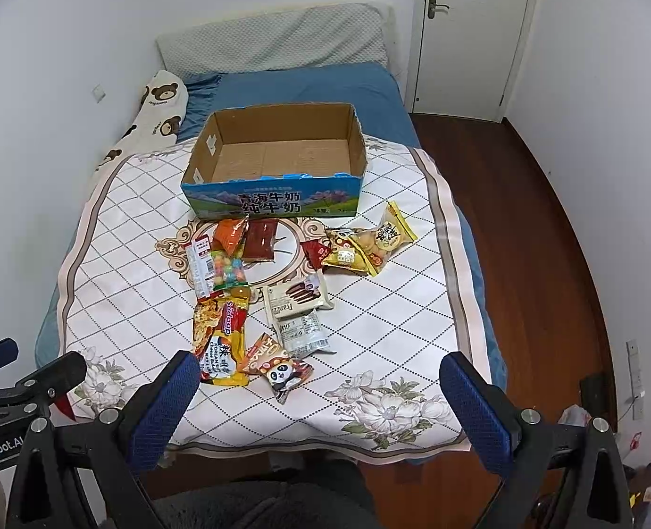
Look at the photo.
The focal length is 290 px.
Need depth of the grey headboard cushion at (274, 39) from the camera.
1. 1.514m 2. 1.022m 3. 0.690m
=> 1. 1.514m
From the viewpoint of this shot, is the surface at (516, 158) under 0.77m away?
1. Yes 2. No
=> 2. No
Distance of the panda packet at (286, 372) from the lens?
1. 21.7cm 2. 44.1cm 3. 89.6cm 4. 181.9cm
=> 2. 44.1cm
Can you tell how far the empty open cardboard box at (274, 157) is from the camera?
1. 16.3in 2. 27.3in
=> 2. 27.3in
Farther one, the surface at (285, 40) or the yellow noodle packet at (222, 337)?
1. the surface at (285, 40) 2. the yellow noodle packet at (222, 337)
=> 1. the surface at (285, 40)
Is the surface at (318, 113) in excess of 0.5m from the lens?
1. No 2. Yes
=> 2. Yes
